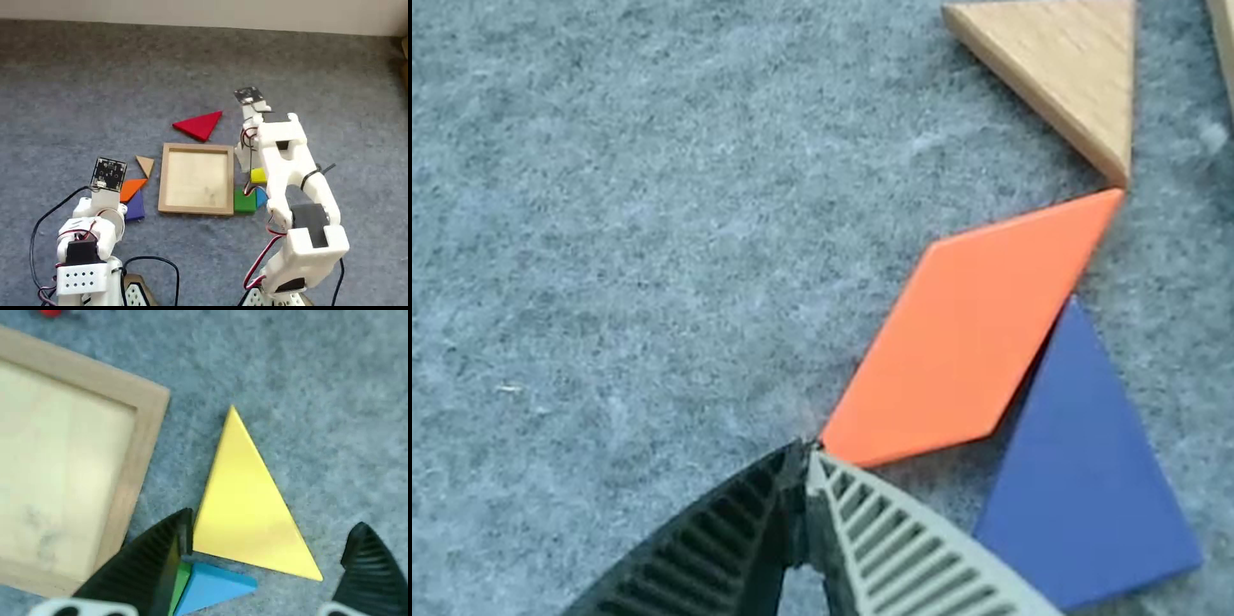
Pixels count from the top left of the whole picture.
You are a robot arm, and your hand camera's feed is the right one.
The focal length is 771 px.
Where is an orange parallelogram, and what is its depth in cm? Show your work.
Pixel: (970, 331)
Edge pixels: (906, 282), (1035, 355)
Apparent size = sqrt((1035 - 906)**2 + (355 - 282)**2) = 148 px
True size ~ 2.6 cm
Distance from the camera = focal length * true size / apparent size = 771 * 2.6 / 148 = 13.5 cm
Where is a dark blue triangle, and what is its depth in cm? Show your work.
Pixel: (1081, 456)
Edge pixels: (986, 503), (1142, 429)
Apparent size = sqrt((1142 - 986)**2 + (503 - 429)**2) = 173 px
True size ~ 2.8 cm
Distance from the camera = focal length * true size / apparent size = 771 * 2.8 / 173 = 12.5 cm
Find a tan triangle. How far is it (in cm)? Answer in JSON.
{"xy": [1059, 48], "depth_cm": 13.7}
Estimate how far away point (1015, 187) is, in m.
0.144
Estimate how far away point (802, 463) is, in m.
0.126
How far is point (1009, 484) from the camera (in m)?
0.127
